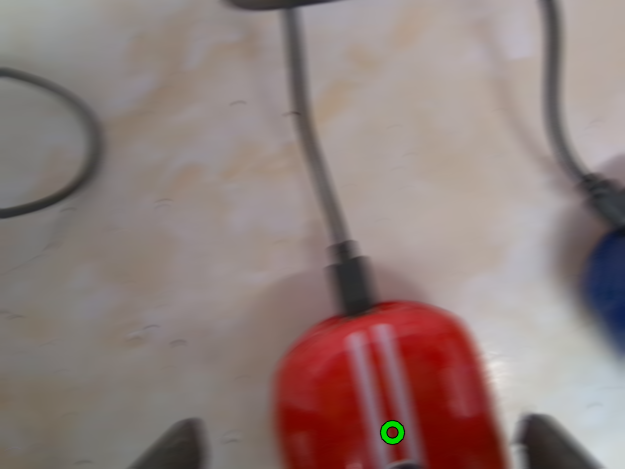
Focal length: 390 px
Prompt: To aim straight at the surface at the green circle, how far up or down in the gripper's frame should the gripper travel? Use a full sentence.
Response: The TCP, moving up or down in the tool frame to center on the surface at the green circle, needs to go 16 millimeters up.

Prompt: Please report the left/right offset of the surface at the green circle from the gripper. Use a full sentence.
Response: The lateral offset of the surface at the green circle from the gripper fingertips is 8 millimeters right.

